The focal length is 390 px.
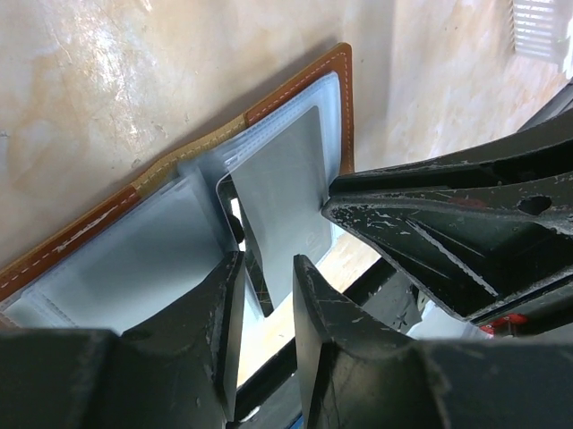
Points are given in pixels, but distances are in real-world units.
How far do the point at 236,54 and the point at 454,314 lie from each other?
0.463 feet

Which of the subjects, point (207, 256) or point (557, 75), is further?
point (557, 75)

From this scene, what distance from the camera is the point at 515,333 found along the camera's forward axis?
0.17 meters

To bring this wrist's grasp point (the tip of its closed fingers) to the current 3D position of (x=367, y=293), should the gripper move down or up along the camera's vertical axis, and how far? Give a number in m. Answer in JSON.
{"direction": "down", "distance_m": 0.041}

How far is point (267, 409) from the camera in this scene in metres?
0.25

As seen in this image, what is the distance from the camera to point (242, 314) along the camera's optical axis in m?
0.15

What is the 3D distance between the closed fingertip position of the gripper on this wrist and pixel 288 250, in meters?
0.03

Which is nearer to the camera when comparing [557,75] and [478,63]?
[478,63]

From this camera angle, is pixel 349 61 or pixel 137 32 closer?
pixel 137 32

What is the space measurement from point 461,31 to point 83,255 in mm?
237

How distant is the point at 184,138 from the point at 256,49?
0.04m

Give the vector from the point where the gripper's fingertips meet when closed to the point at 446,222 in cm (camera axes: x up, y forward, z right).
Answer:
(1.6, 1.0, 7.2)

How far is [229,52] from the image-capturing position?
0.12 metres

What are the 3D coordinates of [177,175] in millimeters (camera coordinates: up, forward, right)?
(13, 123, -35)

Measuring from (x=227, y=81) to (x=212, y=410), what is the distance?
0.322 ft

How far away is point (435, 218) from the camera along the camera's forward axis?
0.16 meters

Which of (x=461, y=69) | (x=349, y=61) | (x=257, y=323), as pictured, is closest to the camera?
(x=349, y=61)

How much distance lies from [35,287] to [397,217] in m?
0.13

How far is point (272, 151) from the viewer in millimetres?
140

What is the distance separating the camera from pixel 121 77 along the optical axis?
0.10 meters

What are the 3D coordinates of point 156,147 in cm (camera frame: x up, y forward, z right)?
(2.1, 11.8, -4.1)

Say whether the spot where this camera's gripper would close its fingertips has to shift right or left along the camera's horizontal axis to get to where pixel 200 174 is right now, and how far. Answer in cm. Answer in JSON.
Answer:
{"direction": "left", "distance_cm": 2.0}

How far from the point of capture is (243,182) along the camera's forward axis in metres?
0.14

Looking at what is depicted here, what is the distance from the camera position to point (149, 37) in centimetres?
10.3

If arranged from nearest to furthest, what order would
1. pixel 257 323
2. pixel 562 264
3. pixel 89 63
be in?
pixel 89 63 → pixel 562 264 → pixel 257 323

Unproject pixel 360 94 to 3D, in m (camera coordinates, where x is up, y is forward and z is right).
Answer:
(0.057, 0.185, 0.035)

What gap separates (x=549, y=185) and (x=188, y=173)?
122mm
